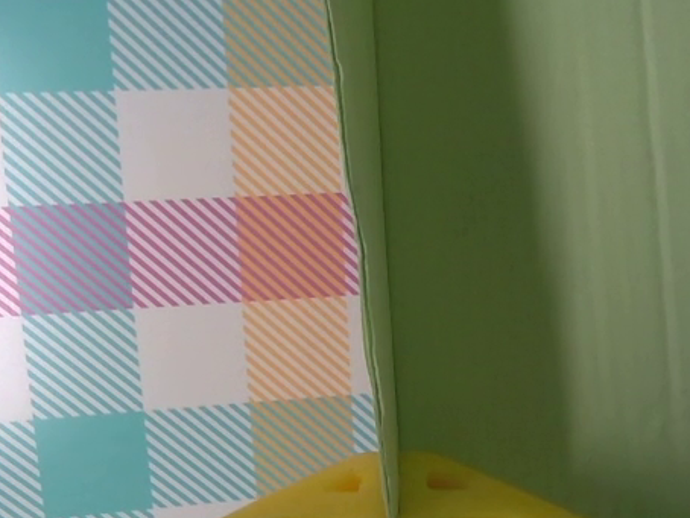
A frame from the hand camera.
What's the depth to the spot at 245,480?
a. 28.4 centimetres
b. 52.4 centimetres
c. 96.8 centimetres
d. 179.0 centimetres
b
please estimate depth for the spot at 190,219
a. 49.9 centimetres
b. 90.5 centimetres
a
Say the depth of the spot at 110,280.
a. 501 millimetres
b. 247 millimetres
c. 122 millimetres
a
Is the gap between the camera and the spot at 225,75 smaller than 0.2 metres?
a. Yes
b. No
b
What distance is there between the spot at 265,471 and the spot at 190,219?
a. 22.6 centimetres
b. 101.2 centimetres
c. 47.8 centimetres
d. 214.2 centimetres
a
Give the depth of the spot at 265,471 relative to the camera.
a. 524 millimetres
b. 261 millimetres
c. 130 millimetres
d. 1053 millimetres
a
